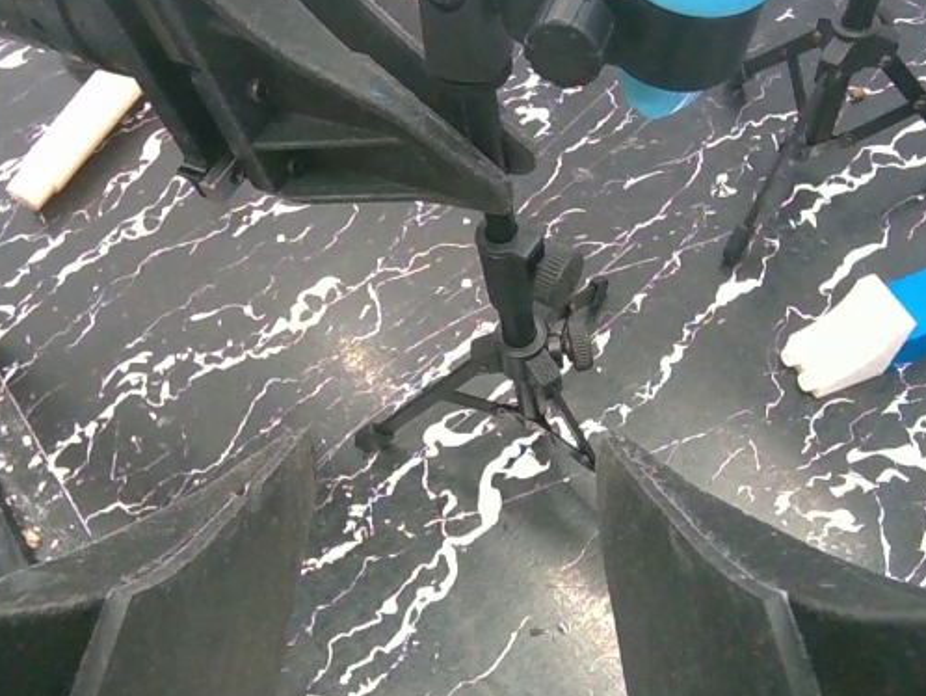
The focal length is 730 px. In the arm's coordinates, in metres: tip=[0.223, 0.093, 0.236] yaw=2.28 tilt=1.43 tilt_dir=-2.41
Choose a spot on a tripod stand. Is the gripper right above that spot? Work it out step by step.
Tripod stand: pixel (861, 43)
Where the gripper would land: (531, 651)
Offset right in the picture ≈ 0.185 m
Offset up in the picture ≈ 0.260 m
Picture right, in the arm's axes = (cos(yaw), sin(yaw)) = (cos(2.28), sin(2.28)) = (-0.651, 0.759)
Picture up, in the arm's axes = (-sin(yaw), cos(yaw)) = (-0.759, -0.651)
Move = offset right * picture right + offset up * picture up = 0.185 * (-0.651, 0.759) + 0.260 * (-0.759, -0.651) = (-0.318, -0.029) m
Goal = tip + move = (0.223, 0.093) + (-0.318, -0.029) = (-0.095, 0.064) m
Length of the move = sqrt((-0.318)^2 + (-0.029)^2) = 0.319 m
Lined up (within 0.02 m)? 0.319 >= 0.02, so no
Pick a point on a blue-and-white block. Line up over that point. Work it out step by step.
Blue-and-white block: pixel (899, 322)
Where the gripper would land: (531, 651)
Offset right in the picture ≈ 0.181 m
Offset up in the picture ≈ 0.129 m
Picture right, in the arm's axes = (cos(yaw), sin(yaw)) = (cos(2.28), sin(2.28)) = (-0.651, 0.759)
Picture up, in the arm's axes = (-sin(yaw), cos(yaw)) = (-0.759, -0.651)
Move = offset right * picture right + offset up * picture up = 0.181 * (-0.651, 0.759) + 0.129 * (-0.759, -0.651) = (-0.216, 0.053) m
Goal = tip + move = (0.223, 0.093) + (-0.216, 0.053) = (0.007, 0.146) m
Length of the move = sqrt((-0.216)^2 + 0.053^2) = 0.222 m
Already lined up (within 0.02 m)? 0.222 >= 0.02, so no
